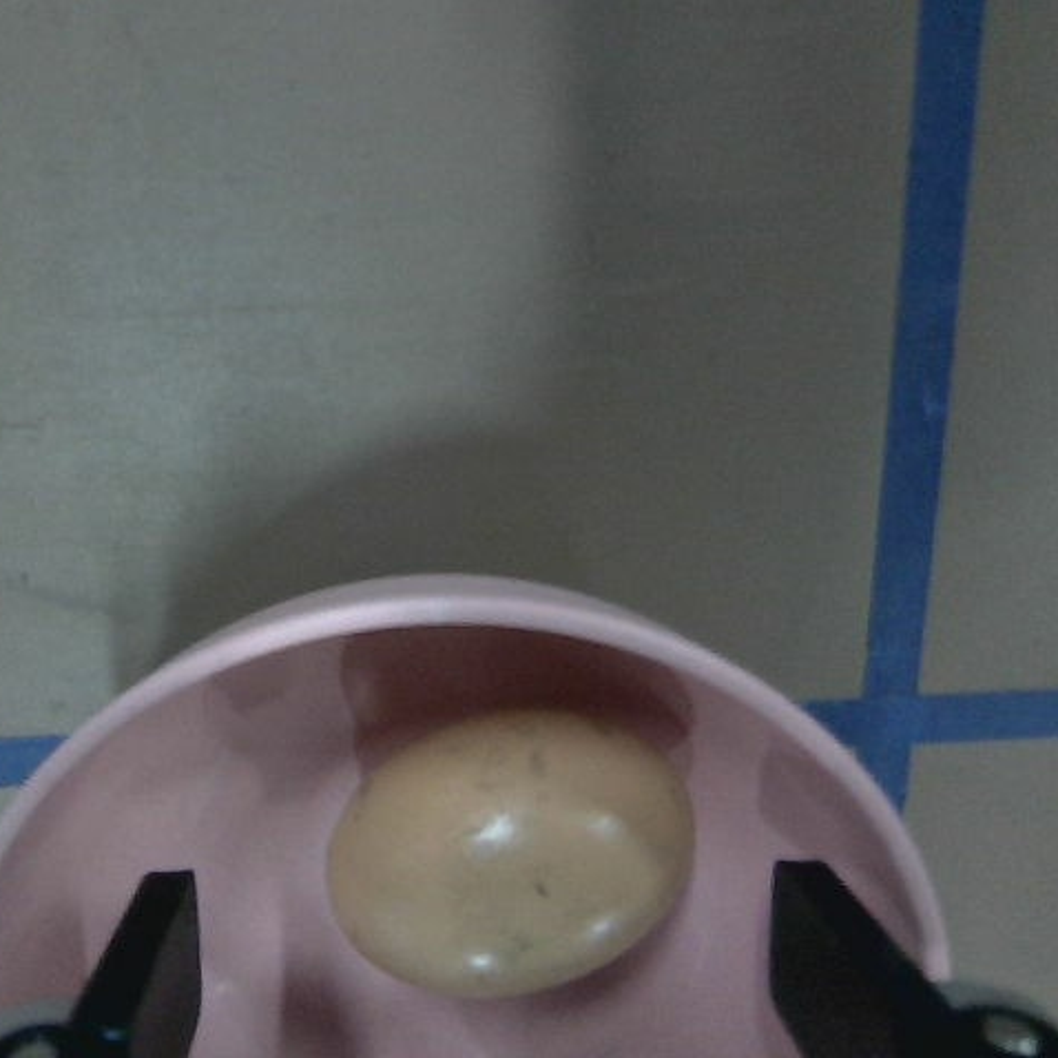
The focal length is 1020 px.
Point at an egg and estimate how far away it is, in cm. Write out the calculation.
Location: (510, 848)
Edge pixels: (328, 884), (691, 824)
Span in the image = sqrt((691 - 328)^2 + (884 - 824)^2) = 368 px
Real span ≈ 6.0 cm
Depth = focal length * real span / span in the image = 1020 * 6.0 / 368 = 16.6 cm
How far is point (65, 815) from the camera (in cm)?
14.3
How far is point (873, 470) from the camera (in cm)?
17.2
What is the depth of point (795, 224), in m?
0.16
